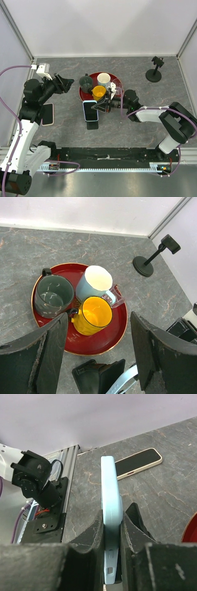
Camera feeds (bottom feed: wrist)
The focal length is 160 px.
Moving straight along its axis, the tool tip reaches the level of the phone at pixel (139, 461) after 0.284 metres.
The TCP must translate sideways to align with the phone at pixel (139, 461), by 0.071 metres right.
